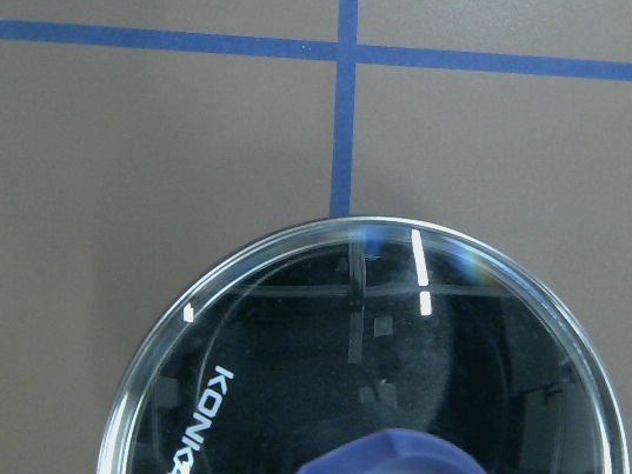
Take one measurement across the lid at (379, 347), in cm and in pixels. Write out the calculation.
True size ≈ 16.7 cm
Endpoints: (140, 347), (591, 347)
Size in pixels = 591 - 140 = 451 px
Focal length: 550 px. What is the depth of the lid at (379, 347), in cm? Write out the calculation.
Depth = focal length · true size / size in pixels = 550 · 16.7 / 451 = 20.4 cm
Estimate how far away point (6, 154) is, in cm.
26.4
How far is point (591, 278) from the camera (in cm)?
28.4
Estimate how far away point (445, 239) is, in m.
0.215
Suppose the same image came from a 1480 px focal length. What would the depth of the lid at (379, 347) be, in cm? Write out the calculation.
Depth = focal length · true size / size in pixels = 1480 · 16.7 / 451 = 54.8 cm
